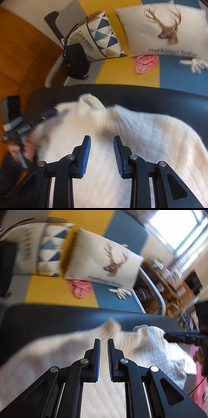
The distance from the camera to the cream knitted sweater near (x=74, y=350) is 15.0 centimeters.
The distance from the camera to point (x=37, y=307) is 16.0 centimeters.
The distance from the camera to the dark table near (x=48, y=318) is 16.1 centimeters.
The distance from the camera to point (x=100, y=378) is 14.0 centimeters.
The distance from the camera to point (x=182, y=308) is 136.8 centimeters.
